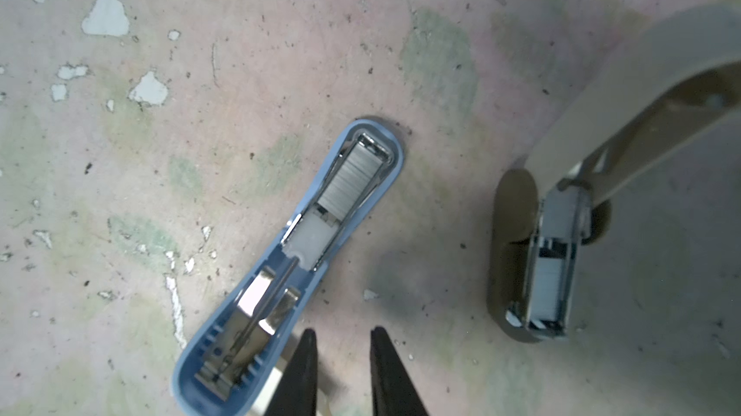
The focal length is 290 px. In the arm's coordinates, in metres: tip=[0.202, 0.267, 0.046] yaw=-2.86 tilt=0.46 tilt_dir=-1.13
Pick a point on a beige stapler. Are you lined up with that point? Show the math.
Beige stapler: at (511, 228)
Going straight down, the gripper lands at: (342, 296)
Error right in the image ≈ 0.065 m
Error up in the image ≈ 0.031 m
Image right, in the arm's axes = (cos(yaw), sin(yaw)) = (cos(-2.86), sin(-2.86)) = (-0.961, -0.278)
Image up, in the arm's axes = (-sin(yaw), cos(yaw)) = (0.278, -0.961)
Move = error right × image right + error up × image up = 0.065 × (-0.961, -0.278) + 0.031 × (0.278, -0.961) = (-0.054, -0.048) m
New position = tip + move = (0.202, 0.267) + (-0.054, -0.048) = (0.148, 0.219) m
Distance to move = √((-0.054)² + (-0.048)²) = 0.072 m
Lined up (within 0.02 m)? 0.072 ≥ 0.02, so no
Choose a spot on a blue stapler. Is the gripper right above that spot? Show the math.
Blue stapler: at (303, 247)
Going straight down, the gripper lands at: (342, 296)
Error right in the image ≈ -0.016 m
Error up in the image ≈ 0.021 m
Image right, in the arm's axes = (cos(yaw), sin(yaw)) = (cos(-2.86), sin(-2.86)) = (-0.961, -0.278)
Image up, in the arm's axes = (-sin(yaw), cos(yaw)) = (0.278, -0.961)
Move = error right × image right + error up × image up = -0.016 × (-0.961, -0.278) + 0.021 × (0.278, -0.961) = (0.021, -0.016) m
New position = tip + move = (0.202, 0.267) + (0.021, -0.016) = (0.223, 0.251) m
Distance to move = √(0.021² + (-0.016)²) = 0.026 m
Lined up (within 0.02 m)? 0.026 ≥ 0.02, so no
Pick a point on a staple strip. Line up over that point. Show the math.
Staple strip: at (351, 178)
Going straight down, the gripper lands at: (342, 296)
Error right in the image ≈ 0.004 m
Error up in the image ≈ 0.049 m
Image right, in the arm's axes = (cos(yaw), sin(yaw)) = (cos(-2.86), sin(-2.86)) = (-0.961, -0.278)
Image up, in the arm's axes = (-sin(yaw), cos(yaw)) = (0.278, -0.961)
Move = error right × image right + error up × image up = 0.004 × (-0.961, -0.278) + 0.049 × (0.278, -0.961) = (0.010, -0.048) m
New position = tip + move = (0.202, 0.267) + (0.010, -0.048) = (0.212, 0.219) m
Distance to move = √(0.010² + (-0.048)²) = 0.049 m
Lined up to begin with (within 0.02 m)? 0.049 ≥ 0.02, so no
